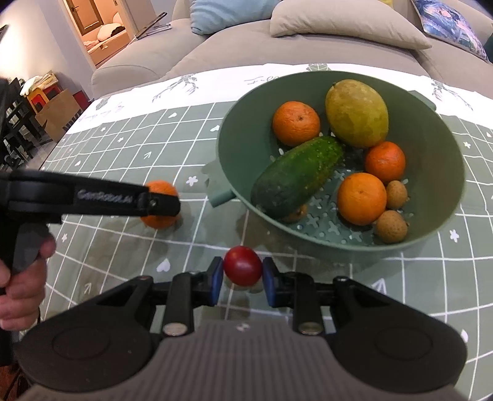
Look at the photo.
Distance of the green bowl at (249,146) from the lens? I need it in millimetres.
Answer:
201
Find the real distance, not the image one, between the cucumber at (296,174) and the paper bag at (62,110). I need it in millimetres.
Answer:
1996
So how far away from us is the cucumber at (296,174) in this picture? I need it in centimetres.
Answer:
13.4
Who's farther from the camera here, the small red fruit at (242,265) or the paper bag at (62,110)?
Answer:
paper bag
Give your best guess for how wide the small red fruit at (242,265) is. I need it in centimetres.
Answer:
2.6
